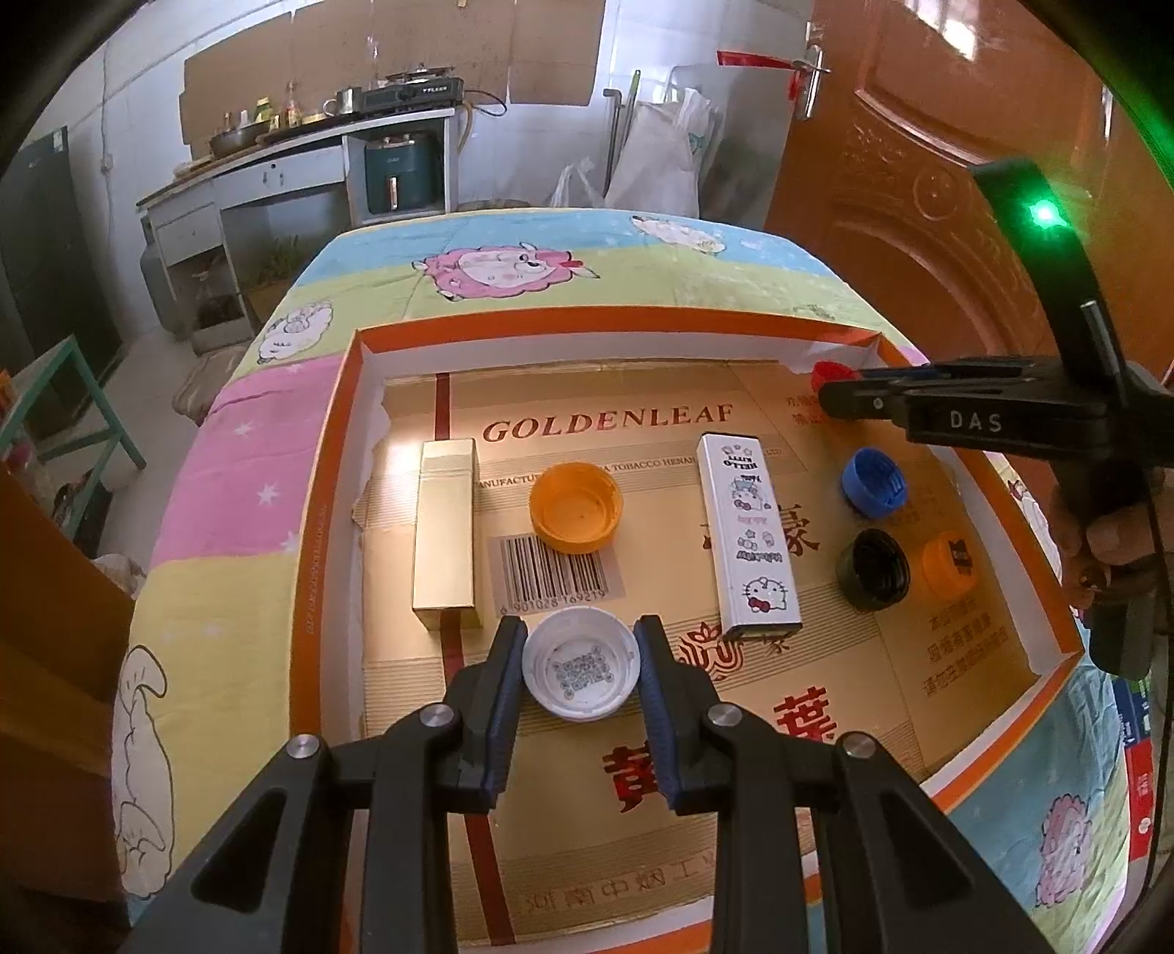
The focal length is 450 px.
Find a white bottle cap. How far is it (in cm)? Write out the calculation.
Location: (580, 657)
Edge pixels: (537, 625), (624, 700)
Size in the image = √((624 − 537)² + (700 − 625)²) = 115 px
Actual size ≈ 3.0 cm
Depth = focal length × actual size ÷ size in the image = 450 × 3.0 ÷ 115 = 11.7 cm
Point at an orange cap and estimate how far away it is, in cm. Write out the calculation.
Location: (577, 501)
Edge pixels: (529, 508), (621, 508)
Size in the image = 621 − 529 = 92 px
Actual size ≈ 2.9 cm
Depth = focal length × actual size ÷ size in the image = 450 × 2.9 ÷ 92 = 14.2 cm
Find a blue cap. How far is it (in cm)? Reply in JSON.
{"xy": [874, 485], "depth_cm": 16.6}
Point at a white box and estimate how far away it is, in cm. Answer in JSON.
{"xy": [752, 564], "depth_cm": 13.4}
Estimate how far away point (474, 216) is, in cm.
37.2
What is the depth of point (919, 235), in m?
0.438
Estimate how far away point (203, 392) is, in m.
0.743
